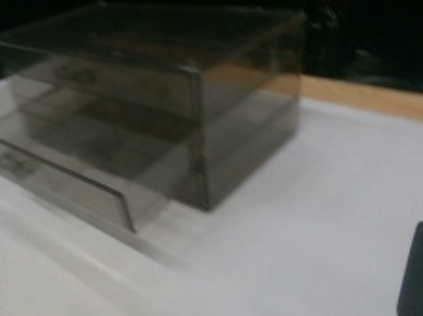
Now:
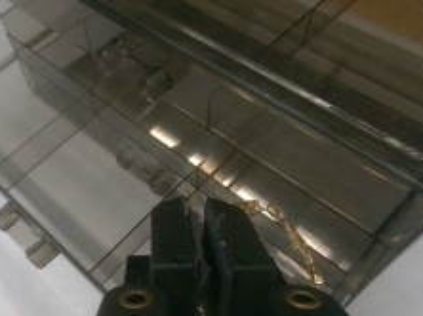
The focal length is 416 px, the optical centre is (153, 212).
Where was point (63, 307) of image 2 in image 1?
[38, 229]
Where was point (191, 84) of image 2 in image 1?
[99, 75]
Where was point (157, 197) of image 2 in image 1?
[102, 174]
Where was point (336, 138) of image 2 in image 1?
[152, 68]
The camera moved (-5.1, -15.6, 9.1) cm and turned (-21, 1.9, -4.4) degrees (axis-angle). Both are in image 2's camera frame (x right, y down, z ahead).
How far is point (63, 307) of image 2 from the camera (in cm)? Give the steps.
Match in image 1: (38, 229)
Lens distortion: small
Without the rotation = (38, 229) rotated by (21, -1.9, 4.4) degrees = (21, 61)
Disparity in y = 61 - 307 = -246 px
Pixels from centre = 61 - 212 = -151 px
Depth = (focal length × move down - pixels from centre × move ahead) / disparity = (416 × (-15.6) - (-151) × 9.1) / (-246) = (-6489.6 - (-1374.1)) / (-246) = -5115.5 / (-246) = 20.8 cm
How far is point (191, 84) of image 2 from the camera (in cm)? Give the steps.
Match in image 1: (99, 75)
Lens distortion: small
Without the rotation = (99, 75) rotated by (21, -1.9, 4.4) degrees = (91, -135)
Disparity in y = -135 - 84 = -219 px
Pixels from centre = -135 - 212 = -347 px
Depth = (focal length × move down - pixels from centre × move ahead) / disparity = (416 × (-15.6) - (-347) × 9.1) / (-219) = (-6489.6 - (-3157.7)) / (-219) = -3331.9 / (-219) = 15.2 cm
